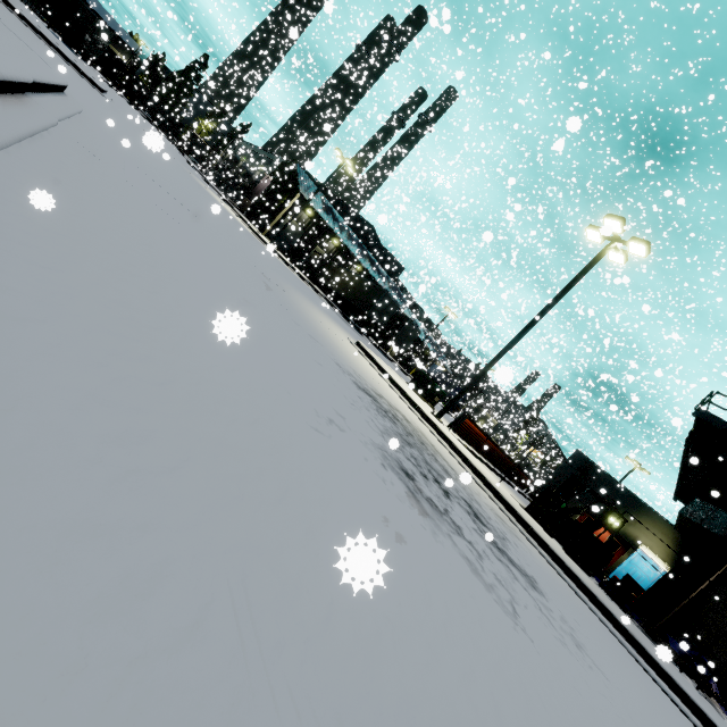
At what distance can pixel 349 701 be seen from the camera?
1.29m

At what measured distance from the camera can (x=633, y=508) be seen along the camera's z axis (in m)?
23.3

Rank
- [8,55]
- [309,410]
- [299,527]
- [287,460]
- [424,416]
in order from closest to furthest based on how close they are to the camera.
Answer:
[299,527]
[287,460]
[309,410]
[8,55]
[424,416]

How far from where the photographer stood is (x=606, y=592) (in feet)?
39.3

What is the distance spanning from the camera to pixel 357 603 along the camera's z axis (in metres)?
1.76

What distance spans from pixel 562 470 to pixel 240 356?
2877cm

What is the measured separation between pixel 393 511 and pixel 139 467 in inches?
89.1

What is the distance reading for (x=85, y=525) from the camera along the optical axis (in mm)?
1075

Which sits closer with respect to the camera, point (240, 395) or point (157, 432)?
point (157, 432)

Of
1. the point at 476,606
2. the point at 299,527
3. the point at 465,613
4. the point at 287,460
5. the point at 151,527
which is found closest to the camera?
the point at 151,527

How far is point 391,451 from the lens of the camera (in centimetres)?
491

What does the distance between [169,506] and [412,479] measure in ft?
11.9

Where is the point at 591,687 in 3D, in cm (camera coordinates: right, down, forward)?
(217, 310, 347)

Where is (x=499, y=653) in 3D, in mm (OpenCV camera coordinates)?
(941, 2012, 2520)

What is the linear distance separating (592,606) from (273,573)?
29.5 ft

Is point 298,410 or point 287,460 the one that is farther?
point 298,410

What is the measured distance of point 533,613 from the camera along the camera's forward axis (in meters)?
3.97

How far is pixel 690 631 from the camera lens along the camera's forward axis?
1438cm

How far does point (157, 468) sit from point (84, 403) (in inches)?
15.1

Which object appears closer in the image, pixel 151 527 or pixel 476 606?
pixel 151 527

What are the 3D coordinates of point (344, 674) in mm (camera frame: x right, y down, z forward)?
(-71, 1169, 1368)

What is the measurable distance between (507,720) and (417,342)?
230ft

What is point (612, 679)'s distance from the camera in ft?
14.3
